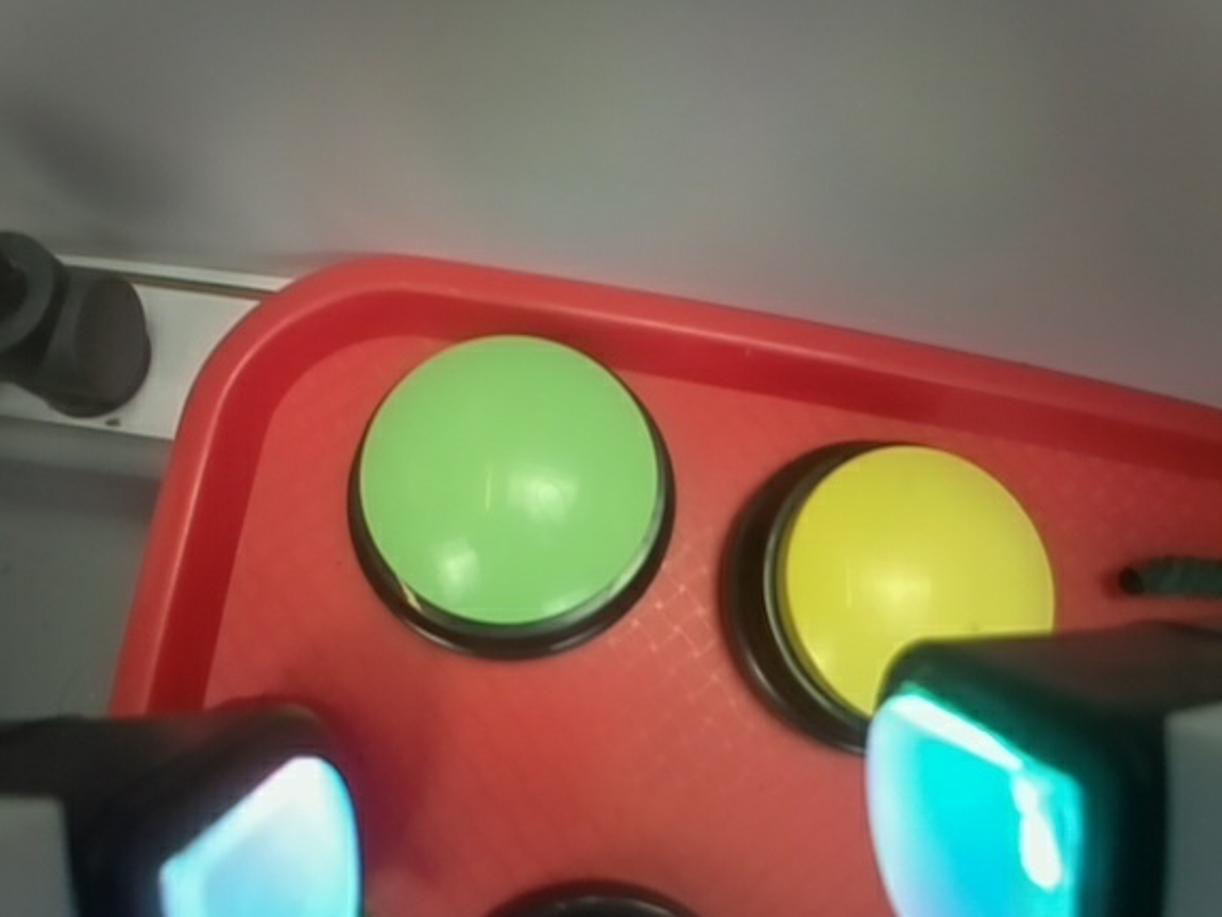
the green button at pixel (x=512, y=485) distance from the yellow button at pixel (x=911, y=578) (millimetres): 97
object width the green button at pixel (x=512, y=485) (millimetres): 77
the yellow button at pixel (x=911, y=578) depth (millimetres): 166
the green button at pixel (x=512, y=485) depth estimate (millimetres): 162
